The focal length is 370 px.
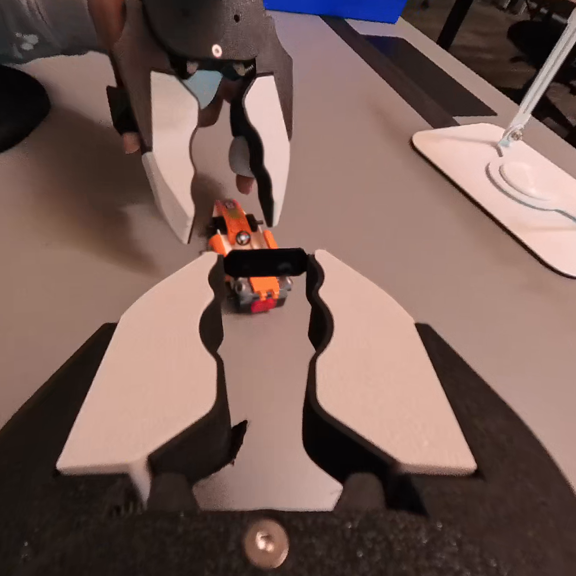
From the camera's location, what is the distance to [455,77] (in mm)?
592

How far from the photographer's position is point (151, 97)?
19.1 cm

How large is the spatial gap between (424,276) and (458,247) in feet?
0.191

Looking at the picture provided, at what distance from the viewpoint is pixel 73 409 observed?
7.0cm

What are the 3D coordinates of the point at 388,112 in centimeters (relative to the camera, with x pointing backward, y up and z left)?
(-46.7, 21.8, -12.3)

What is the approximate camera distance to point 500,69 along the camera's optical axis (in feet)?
9.445

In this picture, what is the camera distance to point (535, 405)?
252 millimetres

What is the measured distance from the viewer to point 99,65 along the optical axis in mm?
392

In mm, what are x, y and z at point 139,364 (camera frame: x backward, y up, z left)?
(-80, -17, 33)

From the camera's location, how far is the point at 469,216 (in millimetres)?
366

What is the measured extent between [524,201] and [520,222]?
0.116 feet

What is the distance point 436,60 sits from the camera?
620 mm

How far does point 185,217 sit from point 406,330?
0.518ft

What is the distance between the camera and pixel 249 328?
238mm

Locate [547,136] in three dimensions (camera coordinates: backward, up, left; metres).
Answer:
(-0.525, 0.207, -0.350)

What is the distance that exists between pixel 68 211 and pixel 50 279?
6.2cm
